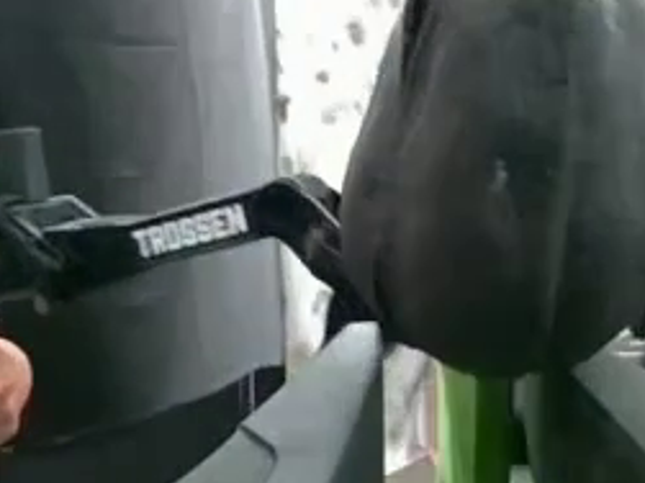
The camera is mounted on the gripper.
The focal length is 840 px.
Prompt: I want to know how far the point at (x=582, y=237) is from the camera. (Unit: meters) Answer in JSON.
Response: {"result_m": 0.080}

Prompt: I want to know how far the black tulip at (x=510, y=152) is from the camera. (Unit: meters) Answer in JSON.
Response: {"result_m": 0.078}

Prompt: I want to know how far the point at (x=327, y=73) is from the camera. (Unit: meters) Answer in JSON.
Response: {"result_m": 2.663}

